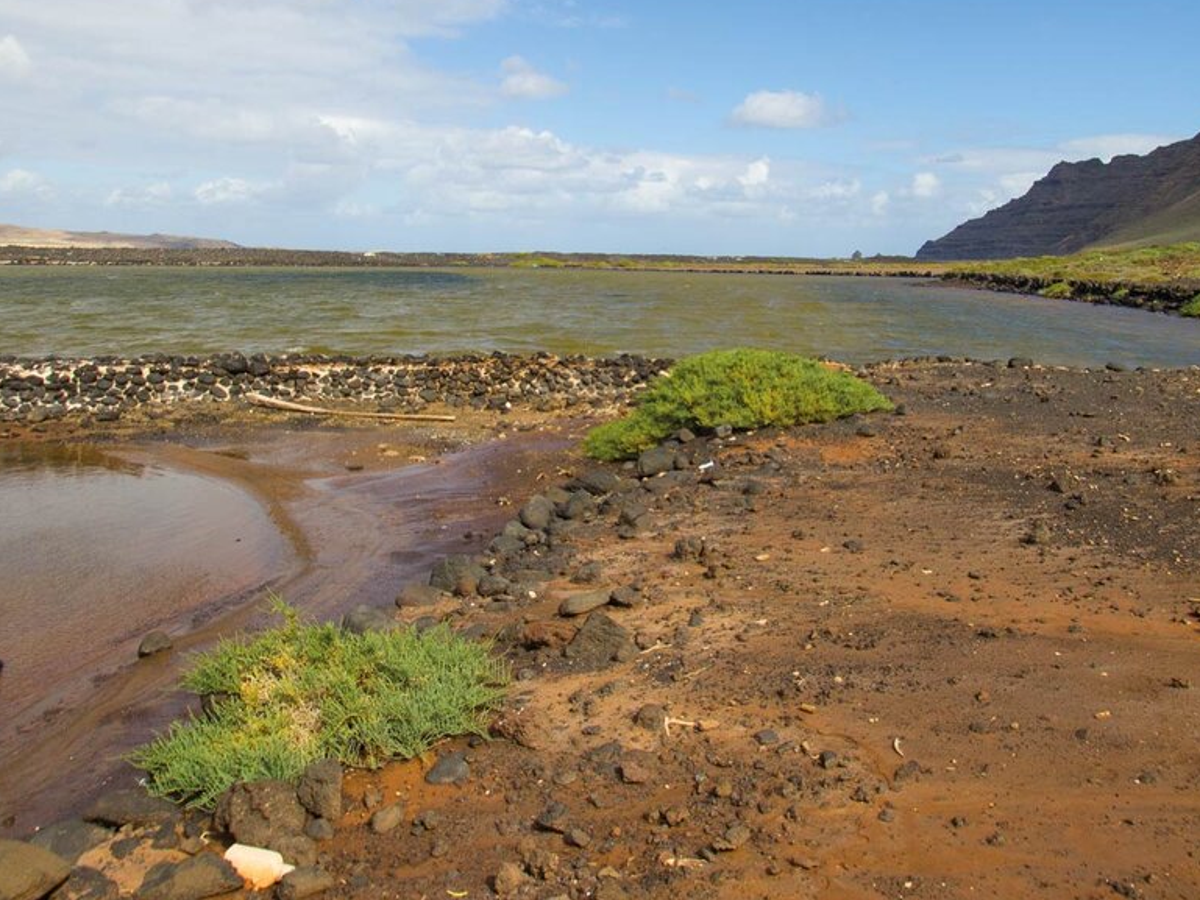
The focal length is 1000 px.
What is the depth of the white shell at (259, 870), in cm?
430.9
